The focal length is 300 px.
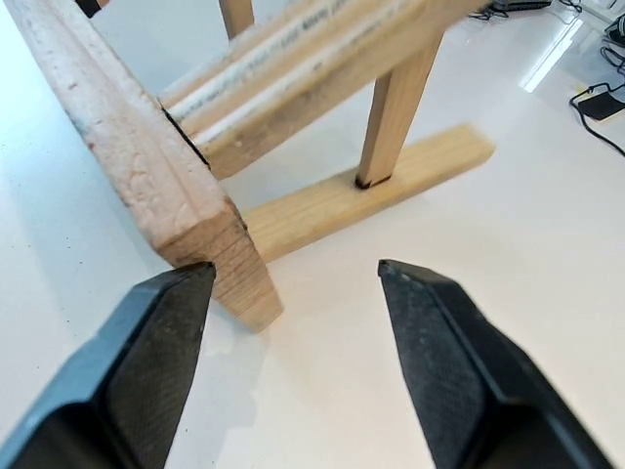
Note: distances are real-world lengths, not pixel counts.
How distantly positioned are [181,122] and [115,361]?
79mm

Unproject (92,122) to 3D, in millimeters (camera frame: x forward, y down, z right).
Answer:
(93, -41, -67)

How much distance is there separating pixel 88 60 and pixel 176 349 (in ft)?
0.35

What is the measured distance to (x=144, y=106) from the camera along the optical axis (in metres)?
0.10

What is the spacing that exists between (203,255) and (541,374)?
89 millimetres

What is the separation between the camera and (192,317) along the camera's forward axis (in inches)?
3.27

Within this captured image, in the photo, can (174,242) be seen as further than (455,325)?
Yes

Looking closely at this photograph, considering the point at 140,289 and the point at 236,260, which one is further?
the point at 236,260

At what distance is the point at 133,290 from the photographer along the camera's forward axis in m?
0.07

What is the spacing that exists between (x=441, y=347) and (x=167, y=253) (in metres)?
0.07

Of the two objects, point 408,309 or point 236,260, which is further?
point 236,260

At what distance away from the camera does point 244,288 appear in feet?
0.41

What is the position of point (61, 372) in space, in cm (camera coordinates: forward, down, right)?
(5.5, 2.2, -4.6)

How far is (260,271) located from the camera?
12.1cm

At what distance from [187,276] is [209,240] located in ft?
0.05

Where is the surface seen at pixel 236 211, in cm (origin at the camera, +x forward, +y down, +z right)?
(9.0, -1.2, -2.1)

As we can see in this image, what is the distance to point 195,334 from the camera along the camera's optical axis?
3.36 inches

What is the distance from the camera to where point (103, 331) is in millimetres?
60

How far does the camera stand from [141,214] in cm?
8.2

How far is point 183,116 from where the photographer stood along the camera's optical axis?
10.1 centimetres

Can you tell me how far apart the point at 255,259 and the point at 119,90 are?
71mm
